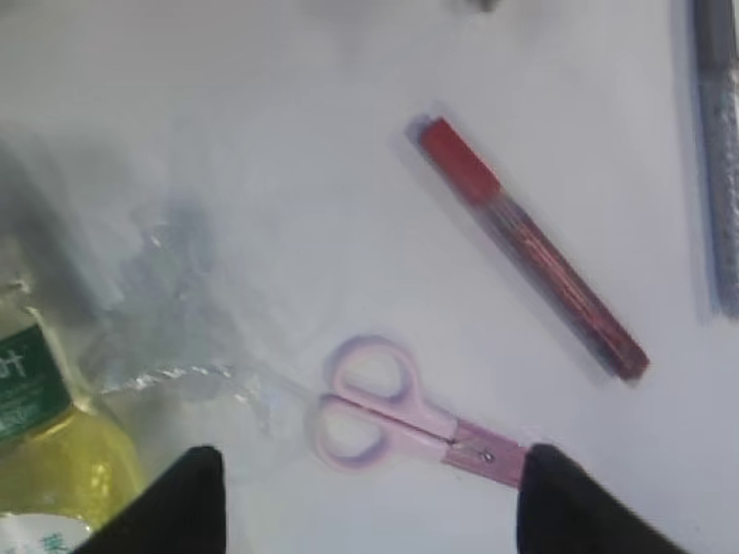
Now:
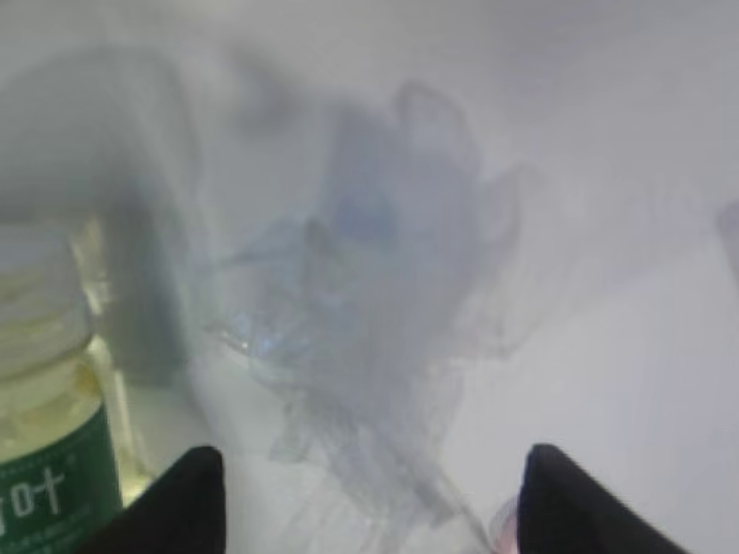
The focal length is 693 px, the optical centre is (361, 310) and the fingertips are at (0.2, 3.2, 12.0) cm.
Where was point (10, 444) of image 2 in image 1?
out of view
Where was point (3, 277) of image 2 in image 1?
out of view
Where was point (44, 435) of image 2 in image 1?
[5, 332]
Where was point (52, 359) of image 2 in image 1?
[0, 289]
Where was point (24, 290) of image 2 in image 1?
out of view
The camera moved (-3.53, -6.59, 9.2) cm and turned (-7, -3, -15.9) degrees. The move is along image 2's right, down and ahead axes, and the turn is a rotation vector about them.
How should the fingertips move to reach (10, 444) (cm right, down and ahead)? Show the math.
In image 1: out of view, so can't triangulate
Estimated depth ≈ 11.0 cm
Right of the camera = (x − centre x) × depth ÷ focal length = (10 − 361) × 11.0 ÷ 693 = -5.6 cm
Down from the camera = (y − centre y) × depth ÷ focal length = (444 − 310) × 11.0 ÷ 693 = 2.1 cm
From the fingertips = (right, down, depth) − fingertips = (-5.6, 2.1, 11.0) − (0.2, 3.2, 12.0) = (-5.8, -1.1, -1.0) cm
Between the fingers? no
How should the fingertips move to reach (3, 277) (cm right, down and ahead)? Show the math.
In image 1: out of view, so can't triangulate
Estimated depth ≈ 10.7 cm
Right of the camera = (x − centre x) × depth ÷ focal length = (3 − 361) × 10.7 ÷ 693 = -5.5 cm
Down from the camera = (y − centre y) × depth ÷ focal length = (277 − 310) × 10.7 ÷ 693 = -0.5 cm
From the fingertips = (right, down, depth) − fingertips = (-5.5, -0.5, 10.7) − (0.2, 3.2, 12.0) = (-5.7, -3.7, -1.3) cm
Between the fingers? no
